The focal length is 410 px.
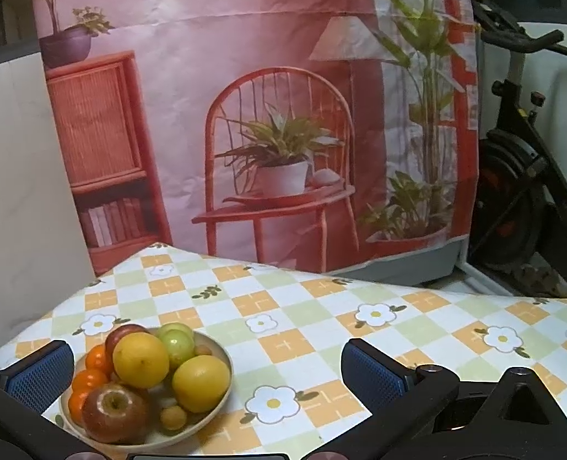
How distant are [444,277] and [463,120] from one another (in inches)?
22.79

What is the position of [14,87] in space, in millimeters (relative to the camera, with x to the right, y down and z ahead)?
(-777, -441, 979)

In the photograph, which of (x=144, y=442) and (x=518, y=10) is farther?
(x=518, y=10)

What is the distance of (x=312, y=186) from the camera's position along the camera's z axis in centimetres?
111.3

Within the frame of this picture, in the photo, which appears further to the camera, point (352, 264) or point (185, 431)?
point (352, 264)

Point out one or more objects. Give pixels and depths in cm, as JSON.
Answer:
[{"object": "lemon", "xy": [202, 383], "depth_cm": 37.1}, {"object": "green apple", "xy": [178, 340], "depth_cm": 41.0}, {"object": "orange-yellow citrus", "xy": [141, 360], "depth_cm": 34.6}, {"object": "small brownish fruit", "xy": [173, 419], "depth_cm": 35.7}, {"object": "checked tablecloth", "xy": [337, 318], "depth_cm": 54.4}, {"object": "red apple", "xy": [115, 406], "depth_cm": 33.1}]

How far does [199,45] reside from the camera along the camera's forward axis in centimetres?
87.9

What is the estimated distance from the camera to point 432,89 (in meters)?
1.149

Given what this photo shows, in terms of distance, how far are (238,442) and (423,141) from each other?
3.520 ft

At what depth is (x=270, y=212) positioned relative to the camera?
1.093m

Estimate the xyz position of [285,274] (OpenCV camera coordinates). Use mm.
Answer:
(4, 73, 669)

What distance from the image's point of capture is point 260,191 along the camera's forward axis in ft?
3.488

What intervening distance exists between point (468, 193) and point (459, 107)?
29.7cm

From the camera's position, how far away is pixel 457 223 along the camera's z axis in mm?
1357

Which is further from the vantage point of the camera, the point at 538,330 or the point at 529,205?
the point at 529,205

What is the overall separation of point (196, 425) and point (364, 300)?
31.5 centimetres

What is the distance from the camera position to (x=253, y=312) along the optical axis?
56.9 cm

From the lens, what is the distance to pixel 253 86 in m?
0.960
